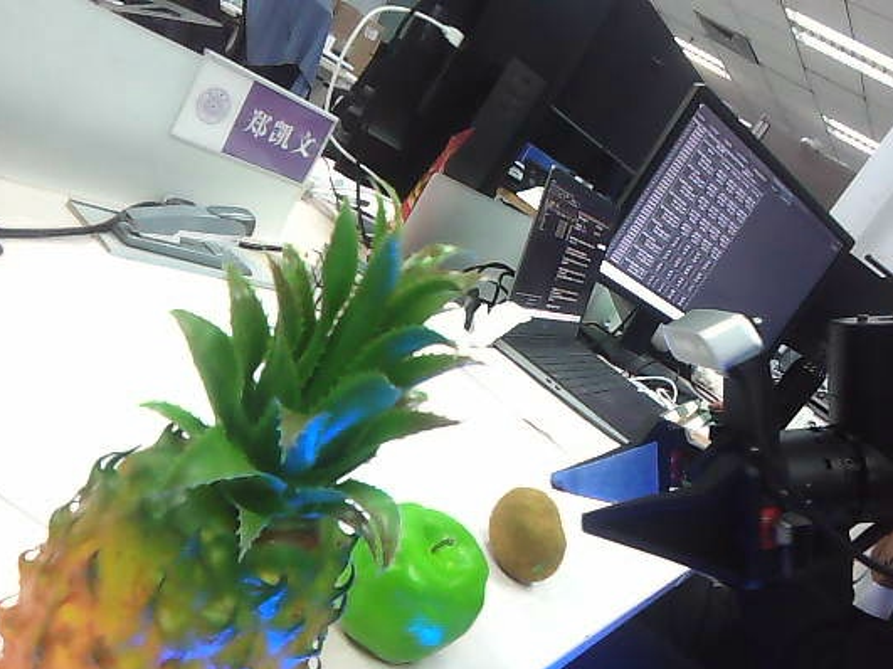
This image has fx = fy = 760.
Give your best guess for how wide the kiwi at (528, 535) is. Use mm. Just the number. 57
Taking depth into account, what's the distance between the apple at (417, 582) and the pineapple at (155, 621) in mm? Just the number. 179
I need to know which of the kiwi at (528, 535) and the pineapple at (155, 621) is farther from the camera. kiwi
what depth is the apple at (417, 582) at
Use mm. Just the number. 381
